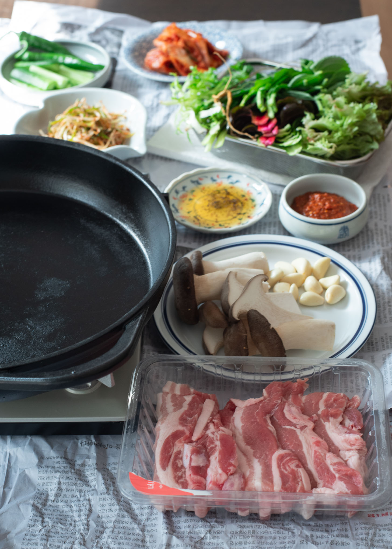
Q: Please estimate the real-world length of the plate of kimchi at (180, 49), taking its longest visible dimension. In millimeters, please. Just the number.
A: 177
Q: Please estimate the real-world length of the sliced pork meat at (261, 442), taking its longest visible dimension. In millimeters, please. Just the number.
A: 178
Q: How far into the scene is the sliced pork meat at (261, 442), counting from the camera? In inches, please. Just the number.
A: 22
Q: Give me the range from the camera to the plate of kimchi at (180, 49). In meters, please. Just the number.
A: 0.98
